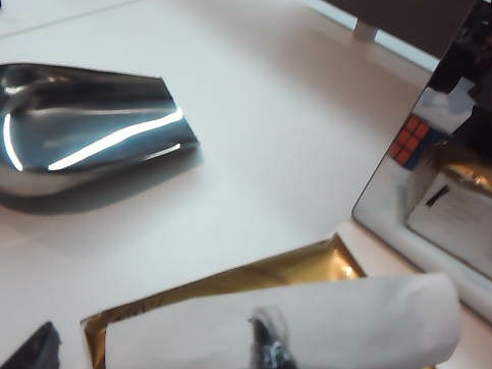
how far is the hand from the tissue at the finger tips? 0.076 meters
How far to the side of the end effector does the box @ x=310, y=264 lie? 0.059 meters right
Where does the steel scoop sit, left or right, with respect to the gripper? left
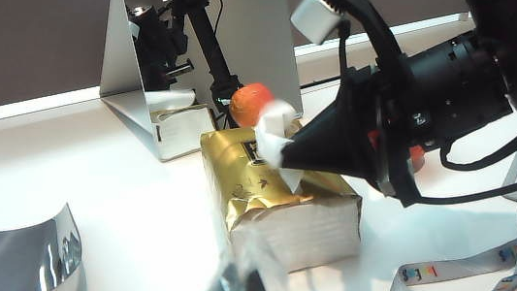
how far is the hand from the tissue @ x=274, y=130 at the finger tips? 0.210 meters
